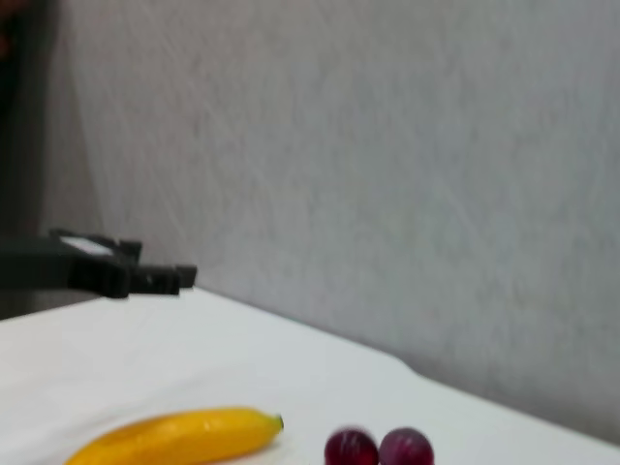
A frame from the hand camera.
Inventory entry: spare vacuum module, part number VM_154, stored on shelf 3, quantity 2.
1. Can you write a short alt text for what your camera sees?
Fruit resting on a white surface in front of a plain grey wall.
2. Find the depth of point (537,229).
About 56 centimetres
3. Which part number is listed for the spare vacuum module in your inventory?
The part number listed is VM_154.
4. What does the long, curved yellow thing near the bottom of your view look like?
It looks like a banana.
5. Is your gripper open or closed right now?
I can't tell, because only a dark part that may be one of my gripper's fingers shows at the left edge.
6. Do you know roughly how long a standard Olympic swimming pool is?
An Olympic swimming pool is 50 metres long.
